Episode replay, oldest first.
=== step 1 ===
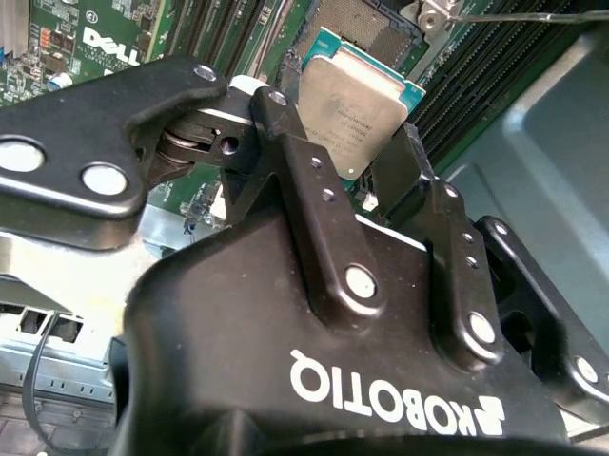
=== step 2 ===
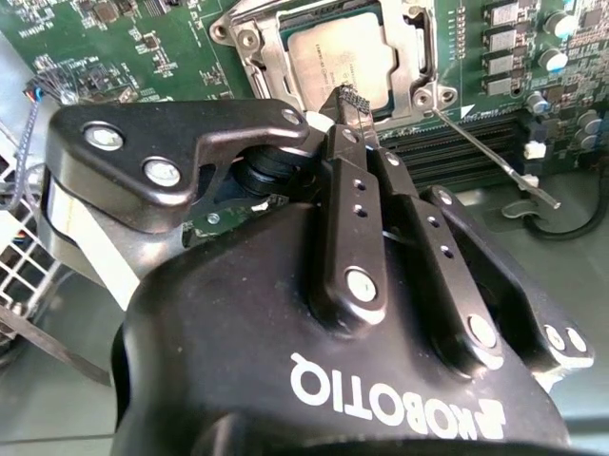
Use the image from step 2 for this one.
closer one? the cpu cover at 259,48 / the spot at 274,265 the spot at 274,265
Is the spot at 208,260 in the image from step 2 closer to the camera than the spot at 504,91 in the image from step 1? yes
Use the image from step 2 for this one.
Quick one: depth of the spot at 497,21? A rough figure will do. 15 centimeters
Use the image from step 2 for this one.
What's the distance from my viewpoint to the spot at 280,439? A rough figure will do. 5 centimeters
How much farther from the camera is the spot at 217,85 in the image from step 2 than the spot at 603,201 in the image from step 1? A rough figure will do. 4 centimeters
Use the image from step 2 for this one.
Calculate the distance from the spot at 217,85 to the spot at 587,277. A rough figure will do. 19 centimeters
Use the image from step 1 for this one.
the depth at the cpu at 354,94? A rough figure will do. 13 centimeters
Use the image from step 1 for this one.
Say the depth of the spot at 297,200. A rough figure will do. 7 centimeters
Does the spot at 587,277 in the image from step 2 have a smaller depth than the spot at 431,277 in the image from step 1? no
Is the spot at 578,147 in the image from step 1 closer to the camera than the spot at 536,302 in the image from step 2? no
